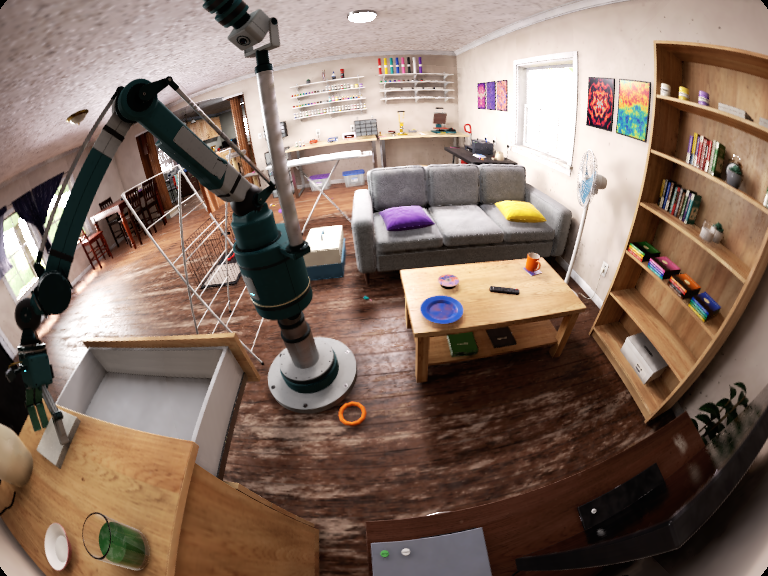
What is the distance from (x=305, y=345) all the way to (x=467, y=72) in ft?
15.74

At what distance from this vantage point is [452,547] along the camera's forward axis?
0.51 m

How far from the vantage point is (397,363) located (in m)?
1.70

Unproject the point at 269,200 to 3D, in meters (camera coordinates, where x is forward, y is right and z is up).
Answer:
(4.809, -2.105, 1.609)

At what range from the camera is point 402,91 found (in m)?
4.28

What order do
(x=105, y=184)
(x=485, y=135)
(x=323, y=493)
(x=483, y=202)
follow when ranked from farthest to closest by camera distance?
(x=105, y=184) > (x=485, y=135) > (x=483, y=202) > (x=323, y=493)

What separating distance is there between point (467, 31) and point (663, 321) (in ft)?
12.48

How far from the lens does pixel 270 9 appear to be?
1.43 metres

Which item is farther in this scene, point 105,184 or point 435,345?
point 105,184

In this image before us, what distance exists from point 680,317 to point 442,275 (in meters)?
1.56

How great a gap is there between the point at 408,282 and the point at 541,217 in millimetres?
1411

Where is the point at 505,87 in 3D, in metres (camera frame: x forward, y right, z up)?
(2.690, 1.492, 2.462)

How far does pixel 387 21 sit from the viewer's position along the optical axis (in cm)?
221.4

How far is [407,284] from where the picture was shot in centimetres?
161.8

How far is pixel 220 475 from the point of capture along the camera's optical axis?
0.48 meters

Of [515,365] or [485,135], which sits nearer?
[515,365]

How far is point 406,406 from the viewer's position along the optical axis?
1.45m

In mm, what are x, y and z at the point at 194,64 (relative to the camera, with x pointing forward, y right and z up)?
(2190, -2327, 2744)

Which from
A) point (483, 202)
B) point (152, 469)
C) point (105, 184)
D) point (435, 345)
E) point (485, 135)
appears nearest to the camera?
point (152, 469)

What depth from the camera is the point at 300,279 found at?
1.19m

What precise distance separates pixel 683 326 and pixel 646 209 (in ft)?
2.40

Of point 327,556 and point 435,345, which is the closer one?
point 327,556

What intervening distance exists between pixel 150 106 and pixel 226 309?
2.04 m
